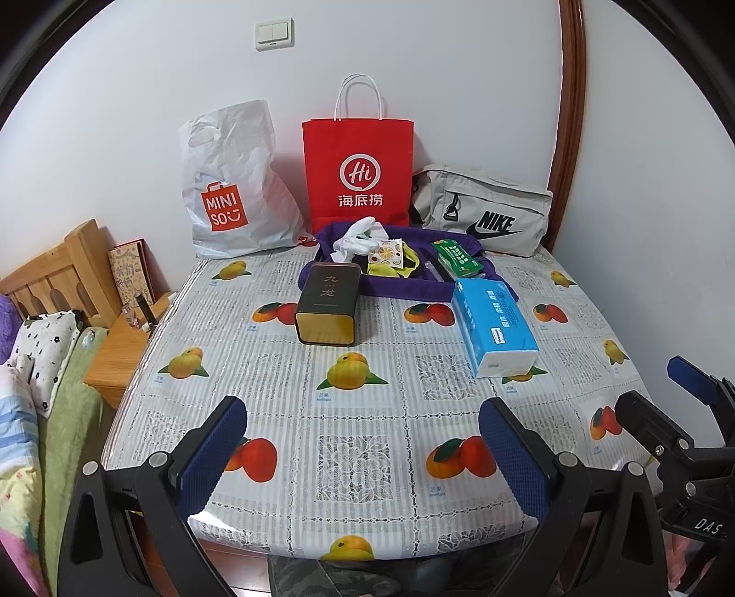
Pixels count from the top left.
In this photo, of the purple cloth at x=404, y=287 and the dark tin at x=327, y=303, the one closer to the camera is the dark tin.
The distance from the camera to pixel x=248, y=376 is 354 mm.
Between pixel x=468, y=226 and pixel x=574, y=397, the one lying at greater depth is pixel x=468, y=226.
